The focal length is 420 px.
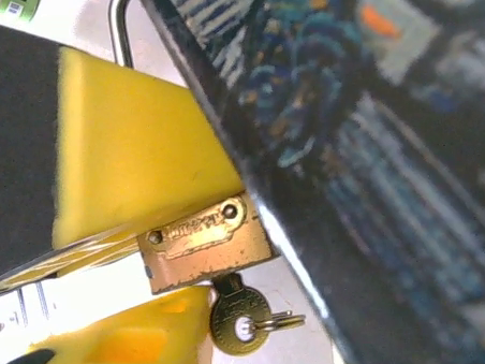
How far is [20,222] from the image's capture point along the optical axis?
0.073 metres

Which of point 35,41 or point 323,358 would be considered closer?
point 35,41

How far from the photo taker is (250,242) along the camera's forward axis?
3.50 inches

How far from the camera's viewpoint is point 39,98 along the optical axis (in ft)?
0.240

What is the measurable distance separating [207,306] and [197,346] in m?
0.011

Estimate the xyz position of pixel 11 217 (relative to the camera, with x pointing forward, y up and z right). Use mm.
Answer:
(74, -6, -39)

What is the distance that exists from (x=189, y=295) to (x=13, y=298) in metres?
0.308

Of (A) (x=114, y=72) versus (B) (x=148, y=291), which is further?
(B) (x=148, y=291)

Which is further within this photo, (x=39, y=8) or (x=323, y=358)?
(x=39, y=8)

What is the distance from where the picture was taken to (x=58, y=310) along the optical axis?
0.906ft

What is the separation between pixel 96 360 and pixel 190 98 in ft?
0.154

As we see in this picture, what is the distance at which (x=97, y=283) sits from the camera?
0.243 m

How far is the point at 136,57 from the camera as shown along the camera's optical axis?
246mm

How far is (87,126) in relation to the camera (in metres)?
0.072

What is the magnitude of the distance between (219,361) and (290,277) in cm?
4.7

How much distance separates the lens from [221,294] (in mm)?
94

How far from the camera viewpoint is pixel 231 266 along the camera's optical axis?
3.56 inches

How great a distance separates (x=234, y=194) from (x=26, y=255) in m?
0.039

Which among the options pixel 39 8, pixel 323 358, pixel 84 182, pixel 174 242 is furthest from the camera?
pixel 39 8

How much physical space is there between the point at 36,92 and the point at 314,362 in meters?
0.108

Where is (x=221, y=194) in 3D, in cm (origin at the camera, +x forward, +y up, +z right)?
(8.4, -0.2, -0.4)

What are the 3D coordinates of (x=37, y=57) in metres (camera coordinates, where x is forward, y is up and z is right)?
(0.073, 0.022, -0.035)

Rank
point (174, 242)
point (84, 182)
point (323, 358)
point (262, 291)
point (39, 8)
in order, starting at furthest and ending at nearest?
point (39, 8), point (262, 291), point (323, 358), point (174, 242), point (84, 182)
